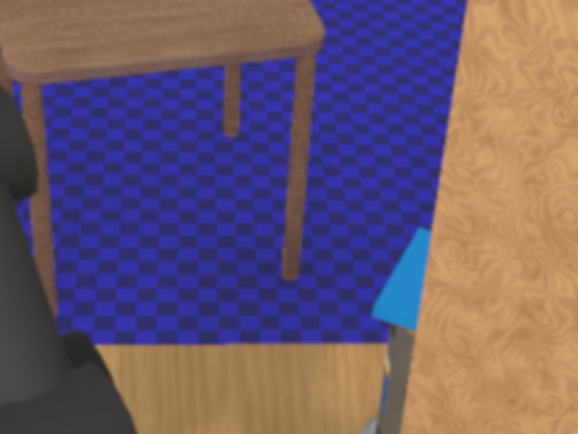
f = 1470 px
The camera sees the point at [399, 302] at a depth of 0.735 m.
The camera is separated from the point at [411, 418] by 0.522 m.
In this image, the depth of the point at [395, 412] is roughly 0.777 m.
